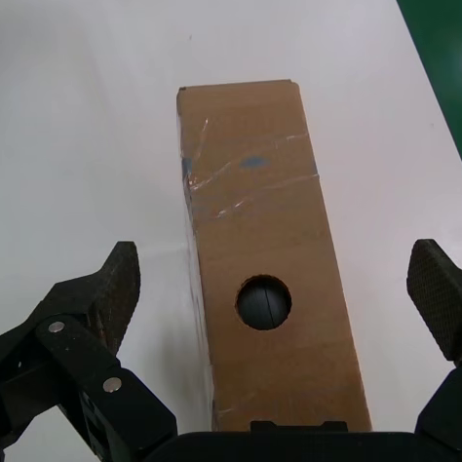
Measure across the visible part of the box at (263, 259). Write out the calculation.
Actual span ≈ 4.8 cm
Edge pixels: (199, 267), (333, 252)
Apparent span = √((333 − 199)² + (267 − 252)²) = 135 px
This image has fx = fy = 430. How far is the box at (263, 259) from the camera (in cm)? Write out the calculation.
Distance = focal length × actual span / apparent span = 430 × 4.8 / 135 = 15.3 cm
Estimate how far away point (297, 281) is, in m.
0.148
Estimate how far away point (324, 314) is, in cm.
14.6
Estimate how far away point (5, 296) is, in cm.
35.8
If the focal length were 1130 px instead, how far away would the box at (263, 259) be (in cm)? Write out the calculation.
Distance = focal length × actual span / apparent span = 1130 × 4.8 / 135 = 40.2 cm
